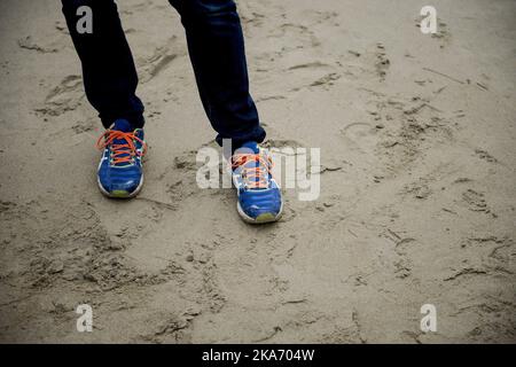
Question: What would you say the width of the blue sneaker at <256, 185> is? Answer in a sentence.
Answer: A grasp on the blue sneaker at <256, 185> requires a jaw opening of about 0.09 m.

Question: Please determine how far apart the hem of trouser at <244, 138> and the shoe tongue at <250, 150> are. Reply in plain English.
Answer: Straight-line distance, the hem of trouser at <244, 138> to the shoe tongue at <250, 150>: 0.05 m.

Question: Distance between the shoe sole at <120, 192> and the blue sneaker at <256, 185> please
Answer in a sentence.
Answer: The blue sneaker at <256, 185> lies at a distance from the shoe sole at <120, 192> of about 0.32 m.

